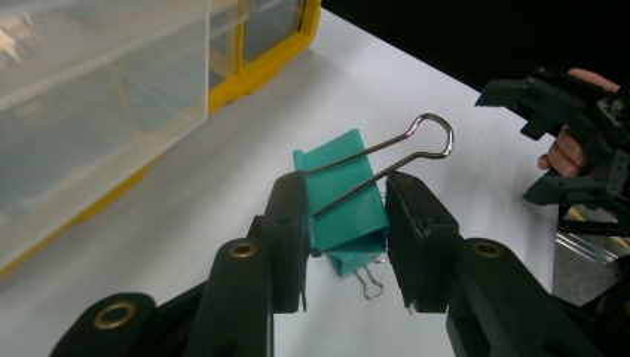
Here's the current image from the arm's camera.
**Question:** I'd like the distance from the camera to the teal binder clip @ <342, 197>. Answer in cm. No need to be exact. Leave out the unit.
**Answer:** 9

**Question:** i need the depth for the spot at <167, 275>
Answer in cm. No need to be exact. Leave out the unit.
**Answer:** 23

**Question:** Give the depth of the spot at <213, 316> relative to the camera. Answer in cm. No need to be exact. Leave out the unit.
**Answer:** 5

